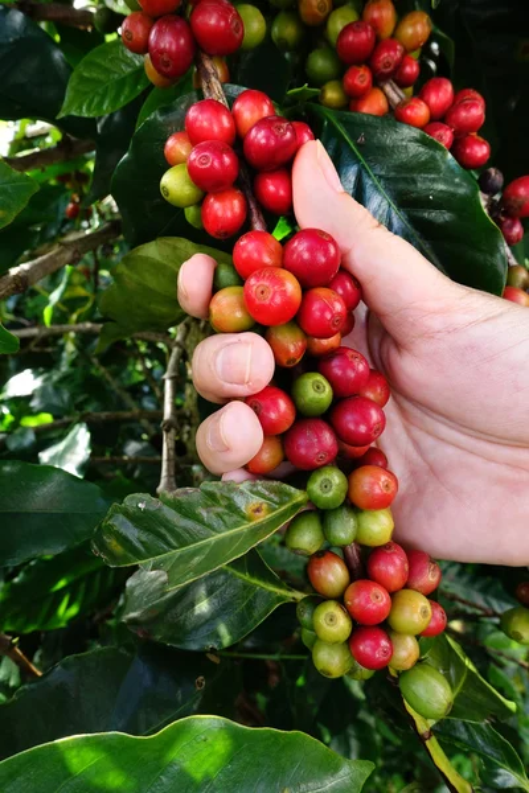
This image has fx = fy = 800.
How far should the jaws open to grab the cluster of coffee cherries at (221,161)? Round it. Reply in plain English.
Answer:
4 centimetres
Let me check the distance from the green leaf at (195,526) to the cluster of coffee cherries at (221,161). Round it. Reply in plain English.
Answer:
It's about 10 centimetres.
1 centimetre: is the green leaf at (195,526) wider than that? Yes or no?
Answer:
yes
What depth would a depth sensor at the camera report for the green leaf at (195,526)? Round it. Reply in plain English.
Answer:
Around 23 centimetres.
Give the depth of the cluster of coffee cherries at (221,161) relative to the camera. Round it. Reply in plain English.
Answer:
The depth is 23 centimetres.
